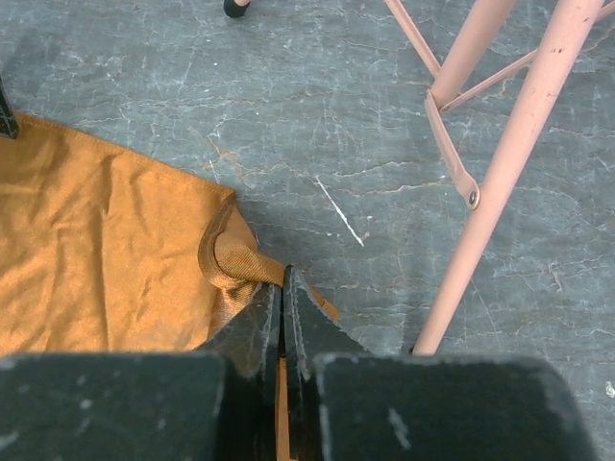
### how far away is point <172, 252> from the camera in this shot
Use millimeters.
324

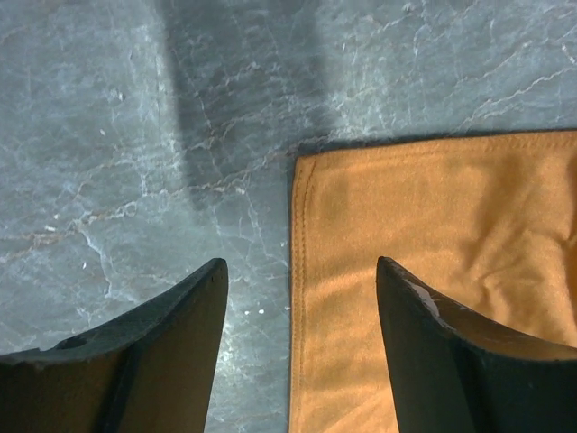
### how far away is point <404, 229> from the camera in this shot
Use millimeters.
180

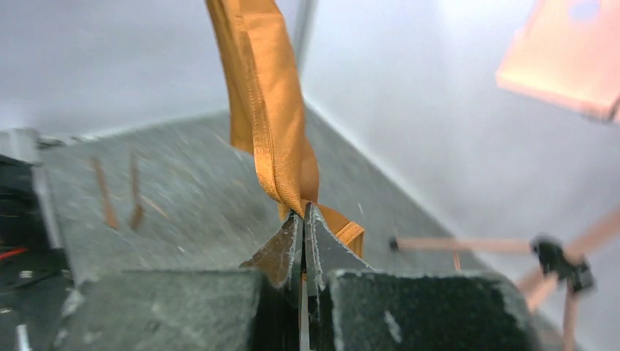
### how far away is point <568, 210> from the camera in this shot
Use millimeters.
577

